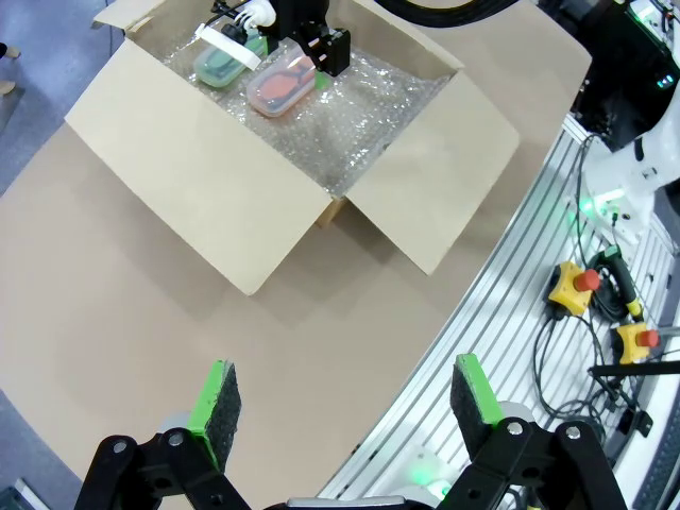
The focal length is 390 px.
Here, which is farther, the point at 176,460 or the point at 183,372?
the point at 183,372

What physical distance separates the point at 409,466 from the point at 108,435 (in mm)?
458

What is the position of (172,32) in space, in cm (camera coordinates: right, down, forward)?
(-23.8, -32.6, 44.7)

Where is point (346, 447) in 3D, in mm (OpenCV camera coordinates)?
(9, 225, 426)

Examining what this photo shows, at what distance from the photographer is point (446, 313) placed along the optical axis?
48.1 cm

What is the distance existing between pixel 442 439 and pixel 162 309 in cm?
48.4

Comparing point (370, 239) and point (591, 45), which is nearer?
point (370, 239)

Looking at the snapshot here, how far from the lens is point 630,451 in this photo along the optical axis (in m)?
0.59

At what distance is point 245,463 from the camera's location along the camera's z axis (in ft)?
1.31

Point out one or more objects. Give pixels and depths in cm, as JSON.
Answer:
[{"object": "box", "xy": [192, 160], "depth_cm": 37.4}, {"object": "bare brown table", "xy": [105, 320], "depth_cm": 40.3}]

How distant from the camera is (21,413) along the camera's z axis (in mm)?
352

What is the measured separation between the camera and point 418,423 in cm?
58.6

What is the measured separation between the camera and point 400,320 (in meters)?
0.47

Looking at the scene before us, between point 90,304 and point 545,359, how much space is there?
29.79 inches

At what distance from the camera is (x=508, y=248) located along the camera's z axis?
0.69m

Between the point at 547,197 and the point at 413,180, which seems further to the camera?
the point at 547,197

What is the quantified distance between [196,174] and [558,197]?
28.60 inches

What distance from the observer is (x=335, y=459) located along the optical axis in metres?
0.42
